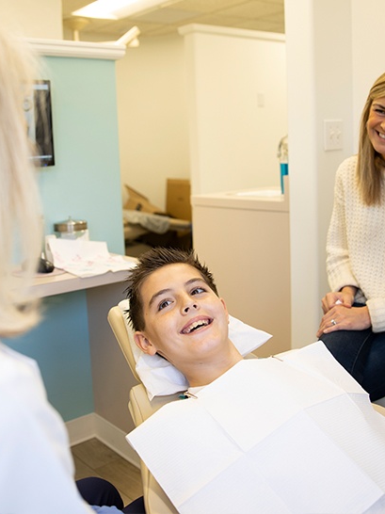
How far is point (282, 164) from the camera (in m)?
2.95
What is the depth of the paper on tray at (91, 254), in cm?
232.8
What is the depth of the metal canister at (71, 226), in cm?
241.8
